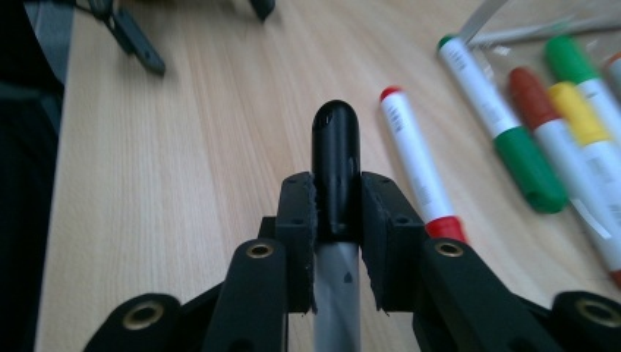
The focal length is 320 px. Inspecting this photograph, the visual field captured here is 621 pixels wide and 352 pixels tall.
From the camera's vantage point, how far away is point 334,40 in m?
0.238

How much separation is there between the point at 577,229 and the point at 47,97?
0.419 meters

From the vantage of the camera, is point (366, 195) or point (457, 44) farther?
point (457, 44)

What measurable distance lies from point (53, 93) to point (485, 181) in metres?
0.386

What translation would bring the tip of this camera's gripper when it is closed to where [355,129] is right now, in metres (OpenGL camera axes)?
(0.007, 0.023, 0.000)

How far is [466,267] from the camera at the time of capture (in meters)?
0.062

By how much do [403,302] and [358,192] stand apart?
0.035 meters

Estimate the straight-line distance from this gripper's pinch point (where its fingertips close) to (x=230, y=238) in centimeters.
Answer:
6.9

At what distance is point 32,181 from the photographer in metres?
0.206

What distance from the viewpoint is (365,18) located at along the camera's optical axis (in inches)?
9.98

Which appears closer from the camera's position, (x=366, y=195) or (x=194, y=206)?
(x=366, y=195)

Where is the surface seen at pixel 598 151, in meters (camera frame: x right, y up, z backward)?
(0.149, 0.013, -0.163)

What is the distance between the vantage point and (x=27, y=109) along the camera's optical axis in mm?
264

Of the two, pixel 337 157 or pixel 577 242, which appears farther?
pixel 577 242

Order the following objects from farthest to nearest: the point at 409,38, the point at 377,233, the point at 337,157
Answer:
1. the point at 409,38
2. the point at 337,157
3. the point at 377,233

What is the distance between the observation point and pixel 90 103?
205 mm

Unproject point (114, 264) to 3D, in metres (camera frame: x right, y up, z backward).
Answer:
(-0.092, -0.042, -0.150)

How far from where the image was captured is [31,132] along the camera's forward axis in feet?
0.793

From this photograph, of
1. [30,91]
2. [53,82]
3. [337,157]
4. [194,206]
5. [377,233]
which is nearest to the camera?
[377,233]

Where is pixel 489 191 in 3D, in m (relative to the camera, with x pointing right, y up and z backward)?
(0.096, -0.008, -0.169)

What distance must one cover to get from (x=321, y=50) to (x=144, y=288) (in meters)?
0.187

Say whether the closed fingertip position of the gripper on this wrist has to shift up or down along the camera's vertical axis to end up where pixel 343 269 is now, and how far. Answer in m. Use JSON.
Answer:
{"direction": "down", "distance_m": 0.019}

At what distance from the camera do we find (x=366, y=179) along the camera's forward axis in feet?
0.314

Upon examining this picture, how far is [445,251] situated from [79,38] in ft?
0.970

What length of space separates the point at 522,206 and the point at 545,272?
0.034 m

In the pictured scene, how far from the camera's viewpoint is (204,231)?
0.520ft

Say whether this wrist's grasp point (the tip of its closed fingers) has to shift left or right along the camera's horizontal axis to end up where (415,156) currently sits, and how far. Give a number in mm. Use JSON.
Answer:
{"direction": "right", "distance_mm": 46}
